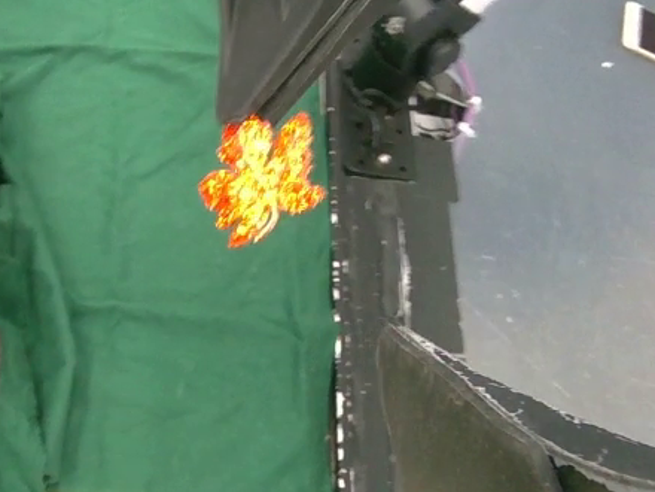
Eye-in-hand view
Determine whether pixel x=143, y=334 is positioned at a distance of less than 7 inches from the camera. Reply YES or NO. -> NO
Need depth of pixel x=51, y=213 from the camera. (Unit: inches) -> It's roughly 18.7 inches from the lens.
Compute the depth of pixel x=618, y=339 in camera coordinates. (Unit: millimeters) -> Approximately 627 millimeters.
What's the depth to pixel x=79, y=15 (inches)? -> I'd say 21.7 inches.
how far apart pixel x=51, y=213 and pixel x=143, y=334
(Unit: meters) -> My estimate is 0.120 meters.
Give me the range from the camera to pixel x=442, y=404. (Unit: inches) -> Approximately 4.5 inches.
